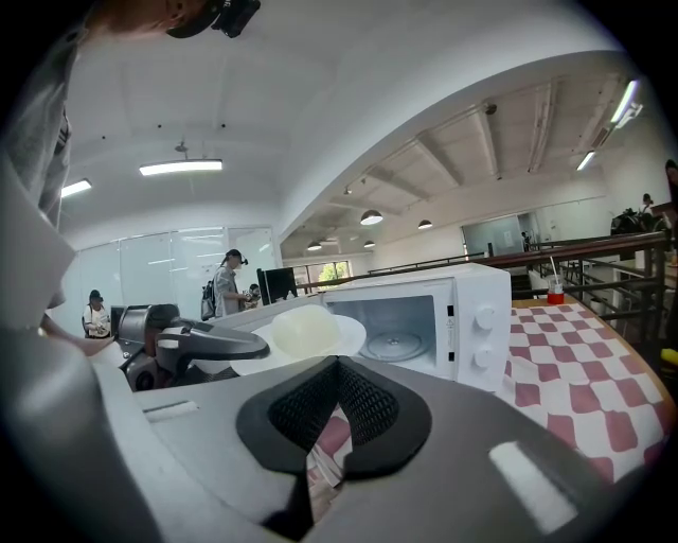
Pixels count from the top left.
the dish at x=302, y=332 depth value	168mm
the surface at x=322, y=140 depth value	1779mm
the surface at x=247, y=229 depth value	2947mm
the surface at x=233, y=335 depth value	141mm
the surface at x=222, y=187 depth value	2570mm
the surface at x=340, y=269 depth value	5457mm
